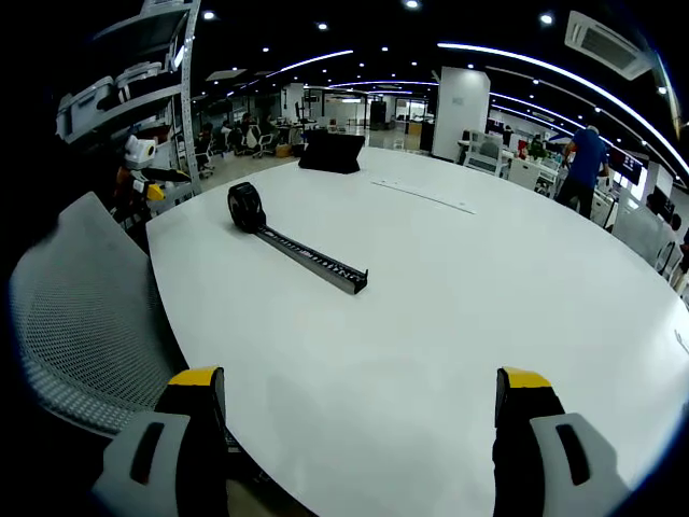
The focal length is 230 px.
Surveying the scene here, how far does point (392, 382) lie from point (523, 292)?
0.250 m

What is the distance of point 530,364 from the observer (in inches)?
7.31

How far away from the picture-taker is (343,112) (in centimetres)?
519.3

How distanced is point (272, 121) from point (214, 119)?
1.737m

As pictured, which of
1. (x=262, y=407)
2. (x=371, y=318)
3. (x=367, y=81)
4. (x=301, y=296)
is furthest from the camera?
(x=367, y=81)

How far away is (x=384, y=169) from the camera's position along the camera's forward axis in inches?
29.98

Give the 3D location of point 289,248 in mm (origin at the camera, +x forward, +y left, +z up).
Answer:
(337, 98, 26)

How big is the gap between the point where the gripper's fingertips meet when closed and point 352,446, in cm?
8.5

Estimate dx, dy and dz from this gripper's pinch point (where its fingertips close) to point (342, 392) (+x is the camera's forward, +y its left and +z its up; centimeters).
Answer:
(5.5, 1.3, -5.1)

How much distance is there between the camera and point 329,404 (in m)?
0.171

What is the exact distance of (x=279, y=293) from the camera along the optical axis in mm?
277

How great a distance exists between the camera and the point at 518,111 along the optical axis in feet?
12.928

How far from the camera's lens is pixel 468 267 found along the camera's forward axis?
12.73 inches

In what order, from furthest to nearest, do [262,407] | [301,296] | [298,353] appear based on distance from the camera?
[301,296]
[298,353]
[262,407]

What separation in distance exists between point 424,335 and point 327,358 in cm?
10.5

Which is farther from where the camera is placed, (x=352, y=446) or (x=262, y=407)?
(x=262, y=407)

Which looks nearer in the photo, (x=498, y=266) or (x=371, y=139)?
(x=498, y=266)

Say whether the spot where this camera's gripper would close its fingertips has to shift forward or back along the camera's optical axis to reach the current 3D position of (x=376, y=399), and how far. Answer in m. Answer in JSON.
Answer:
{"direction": "forward", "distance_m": 0.050}

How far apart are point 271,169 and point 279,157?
408.0 centimetres

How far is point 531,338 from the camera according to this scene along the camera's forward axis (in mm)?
213

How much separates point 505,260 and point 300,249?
0.349 meters

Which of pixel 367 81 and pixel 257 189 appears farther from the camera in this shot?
pixel 367 81

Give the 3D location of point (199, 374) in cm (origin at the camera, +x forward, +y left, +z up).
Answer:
(8.3, 7.4, -5.3)

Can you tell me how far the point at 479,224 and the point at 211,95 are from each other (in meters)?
6.966

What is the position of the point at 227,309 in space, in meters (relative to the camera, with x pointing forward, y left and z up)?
(0.251, 0.157, -0.056)

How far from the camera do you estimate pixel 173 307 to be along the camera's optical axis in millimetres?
246

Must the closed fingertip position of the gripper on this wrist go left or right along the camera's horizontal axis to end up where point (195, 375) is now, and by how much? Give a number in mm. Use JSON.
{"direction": "left", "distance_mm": 80}
